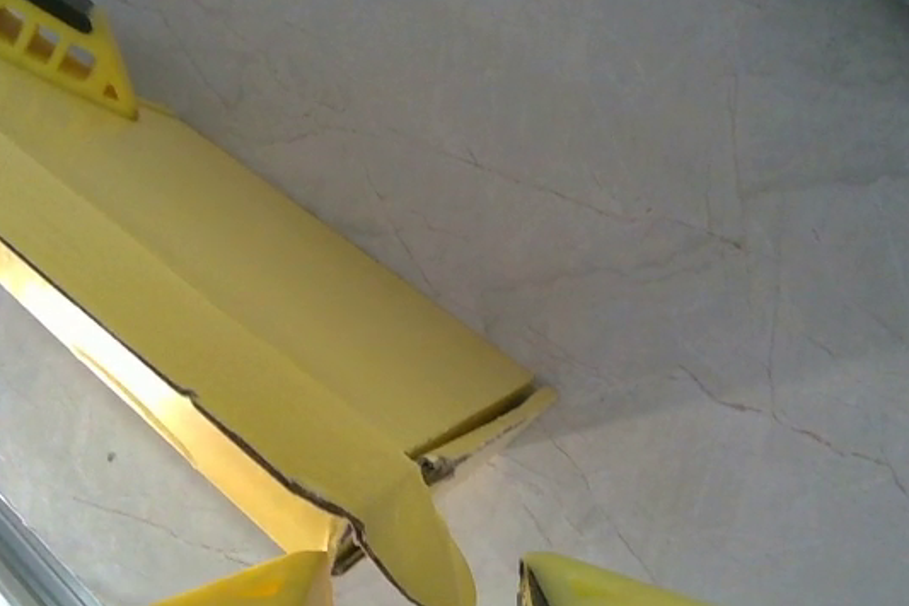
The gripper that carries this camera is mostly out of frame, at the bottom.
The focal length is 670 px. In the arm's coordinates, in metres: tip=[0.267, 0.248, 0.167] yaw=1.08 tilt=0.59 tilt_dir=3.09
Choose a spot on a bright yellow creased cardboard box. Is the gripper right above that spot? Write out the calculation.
Bright yellow creased cardboard box: at (331, 439)
Where the gripper would land: (541, 459)
Error right in the image ≈ -0.019 m
Error up in the image ≈ 0.019 m
Image right, in the arm's axes = (cos(yaw), sin(yaw)) = (cos(1.08), sin(1.08)) = (0.471, 0.882)
Image up, in the arm's axes = (-sin(yaw), cos(yaw)) = (-0.882, 0.471)
Move = error right × image right + error up × image up = -0.019 × (0.471, 0.882) + 0.019 × (-0.882, 0.471) = (-0.026, -0.008) m
Goal = tip + move = (0.267, 0.248) + (-0.026, -0.008) = (0.241, 0.240) m
Distance to move = √((-0.026)² + (-0.008)²) = 0.027 m
Lined up (within 0.02 m)? 0.027 ≥ 0.02, so no
